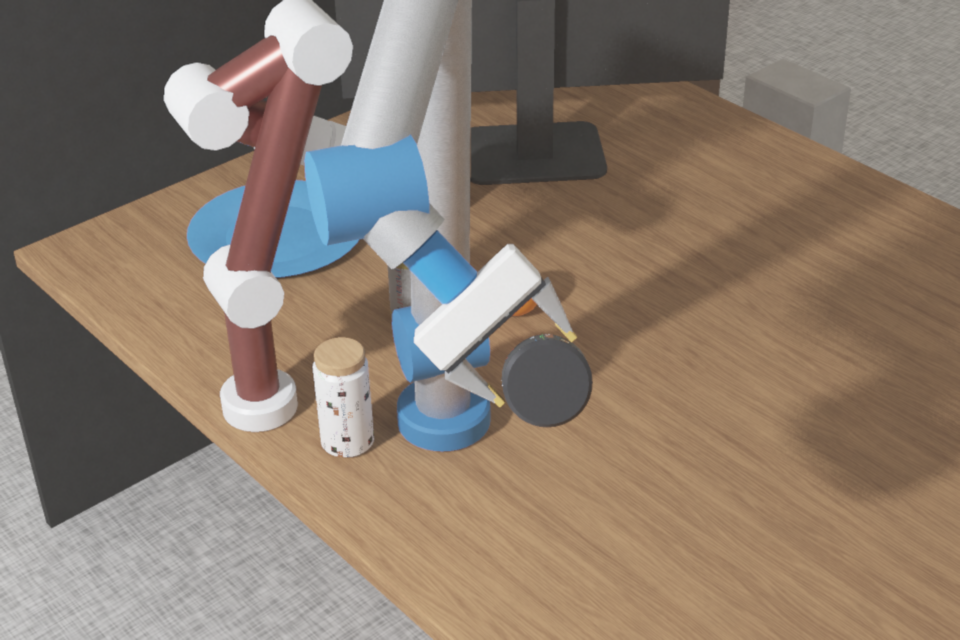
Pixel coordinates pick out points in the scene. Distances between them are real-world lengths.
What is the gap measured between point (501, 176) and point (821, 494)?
0.797 metres

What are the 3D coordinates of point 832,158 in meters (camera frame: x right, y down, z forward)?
(0.556, -0.255, 2.380)

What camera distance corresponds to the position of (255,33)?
2.482 meters

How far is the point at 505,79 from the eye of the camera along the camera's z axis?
231.7 cm

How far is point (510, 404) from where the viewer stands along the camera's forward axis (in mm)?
1422

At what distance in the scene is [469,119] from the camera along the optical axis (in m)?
1.585

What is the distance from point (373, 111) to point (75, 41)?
3.418 feet

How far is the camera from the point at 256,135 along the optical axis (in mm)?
1717

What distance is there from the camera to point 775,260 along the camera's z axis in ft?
7.081

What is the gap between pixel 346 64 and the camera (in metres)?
1.660

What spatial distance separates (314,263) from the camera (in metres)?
2.149

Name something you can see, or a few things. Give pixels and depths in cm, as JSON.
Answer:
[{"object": "jar", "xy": [343, 397], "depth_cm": 177.5}, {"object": "monitor", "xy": [561, 58], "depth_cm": 230.2}]

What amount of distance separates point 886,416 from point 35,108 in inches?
51.74

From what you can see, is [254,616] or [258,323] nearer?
[258,323]

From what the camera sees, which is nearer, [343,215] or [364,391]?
[343,215]

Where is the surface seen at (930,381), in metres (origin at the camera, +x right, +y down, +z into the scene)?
(0.578, 0.079, 1.935)

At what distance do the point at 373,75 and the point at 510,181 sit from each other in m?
0.945

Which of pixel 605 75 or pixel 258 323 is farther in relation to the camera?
pixel 605 75
